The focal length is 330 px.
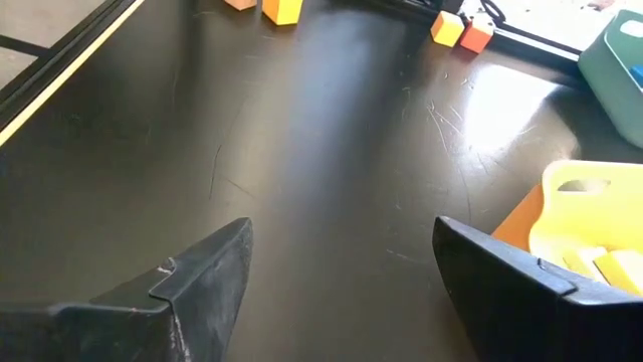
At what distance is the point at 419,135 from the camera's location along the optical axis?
1.021 feet

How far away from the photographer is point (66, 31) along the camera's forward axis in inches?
10.53

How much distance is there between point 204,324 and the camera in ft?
0.227

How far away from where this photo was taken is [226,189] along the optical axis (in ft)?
0.706

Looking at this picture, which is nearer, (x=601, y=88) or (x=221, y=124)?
(x=221, y=124)

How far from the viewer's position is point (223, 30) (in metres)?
0.330

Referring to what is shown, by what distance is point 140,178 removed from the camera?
7.99 inches

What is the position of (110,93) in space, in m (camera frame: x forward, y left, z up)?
(0.239, 0.153, 0.064)

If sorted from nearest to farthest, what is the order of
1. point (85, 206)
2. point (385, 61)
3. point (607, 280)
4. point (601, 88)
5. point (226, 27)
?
1. point (85, 206)
2. point (607, 280)
3. point (226, 27)
4. point (385, 61)
5. point (601, 88)

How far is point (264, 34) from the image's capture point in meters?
0.347

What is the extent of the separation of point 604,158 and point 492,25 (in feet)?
0.761

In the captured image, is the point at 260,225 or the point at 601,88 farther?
the point at 601,88

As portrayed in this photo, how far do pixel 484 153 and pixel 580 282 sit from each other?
0.284m

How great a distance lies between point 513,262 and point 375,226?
0.156 m

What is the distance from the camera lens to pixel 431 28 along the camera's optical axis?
1.532ft

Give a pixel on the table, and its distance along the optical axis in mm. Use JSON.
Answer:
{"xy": [300, 151], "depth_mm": 256}

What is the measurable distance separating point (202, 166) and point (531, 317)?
0.201 meters

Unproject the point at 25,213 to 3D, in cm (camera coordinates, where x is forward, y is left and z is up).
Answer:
(17.1, 15.4, -1.7)
